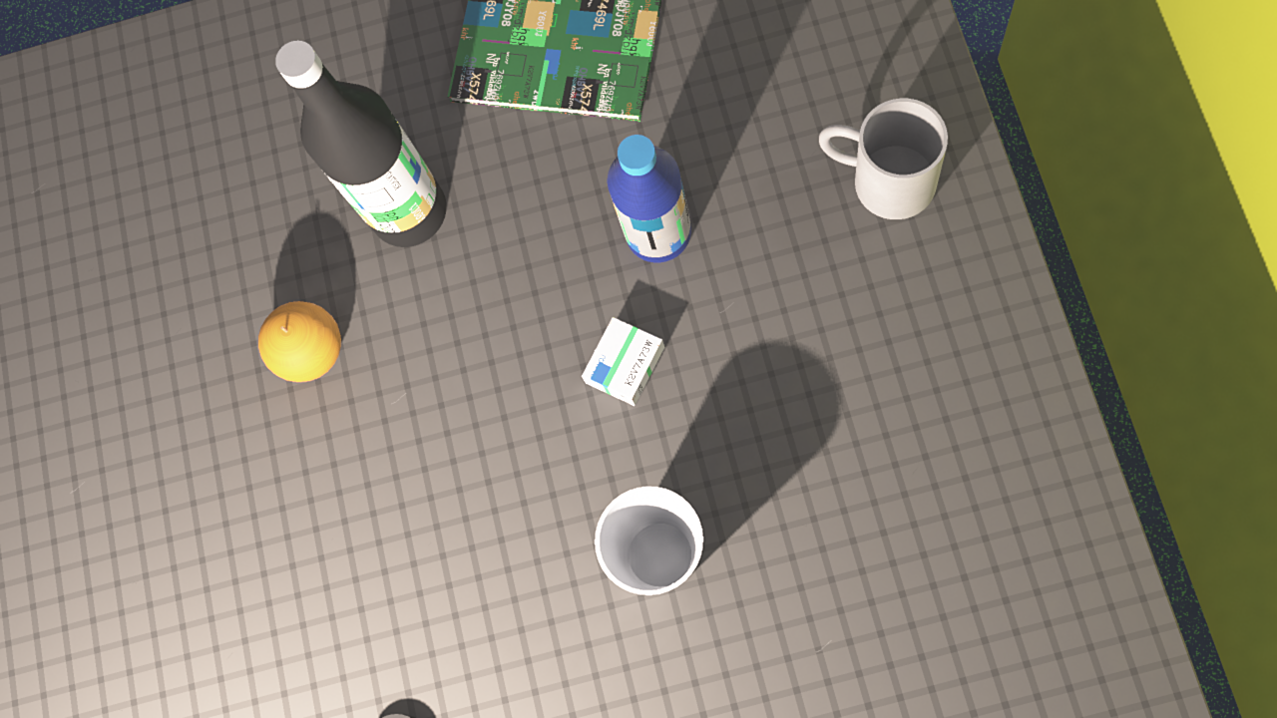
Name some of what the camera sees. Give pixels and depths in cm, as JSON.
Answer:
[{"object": "bottle", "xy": [363, 151], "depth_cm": 109.7}, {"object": "cup", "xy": [648, 540], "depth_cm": 117.8}]

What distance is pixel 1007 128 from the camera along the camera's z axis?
1.979m

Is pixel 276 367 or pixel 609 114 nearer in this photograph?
pixel 276 367

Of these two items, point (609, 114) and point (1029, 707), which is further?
point (609, 114)

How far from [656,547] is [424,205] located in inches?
14.68

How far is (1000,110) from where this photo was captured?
198.7 cm

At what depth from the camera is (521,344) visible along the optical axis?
1.244 metres

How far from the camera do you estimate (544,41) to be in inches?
51.69

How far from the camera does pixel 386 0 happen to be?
1358 mm

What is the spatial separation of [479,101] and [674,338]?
0.308m

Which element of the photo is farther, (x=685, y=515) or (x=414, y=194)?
(x=414, y=194)

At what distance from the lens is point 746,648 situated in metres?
1.148

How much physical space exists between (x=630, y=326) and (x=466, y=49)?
1.099 ft

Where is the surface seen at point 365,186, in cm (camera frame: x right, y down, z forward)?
(-23.0, -14.5, 114.4)

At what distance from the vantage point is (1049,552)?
1141 millimetres

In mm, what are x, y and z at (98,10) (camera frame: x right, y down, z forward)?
(-881, -569, 2212)

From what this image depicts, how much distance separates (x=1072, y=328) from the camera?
1889mm

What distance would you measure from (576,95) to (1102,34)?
65.9 cm
